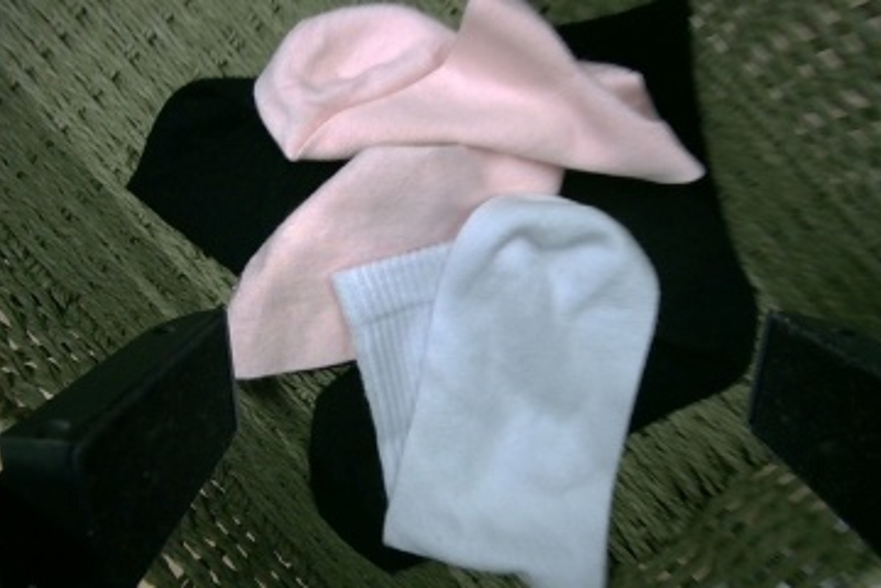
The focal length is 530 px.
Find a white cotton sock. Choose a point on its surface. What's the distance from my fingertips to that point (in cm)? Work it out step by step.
Where the fingertips would meet: pixel (486, 324), depth ≈ 11.2 cm
White cotton sock: pixel (500, 366), depth ≈ 19.1 cm
Ahead = object depth - fingertip depth = 19.1 - 11.2 = 7.9 cm
Right of the fingertips ≈ 1.1 cm
Down from the fingertips ≈ 1.9 cm
Straight-line distance = √(ahead² + right² + down²) = √(7.9² + 1.1² + 1.9²) = 8.2 cm
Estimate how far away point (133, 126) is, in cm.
21.7
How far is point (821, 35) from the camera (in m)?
0.154
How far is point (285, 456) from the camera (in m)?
0.216
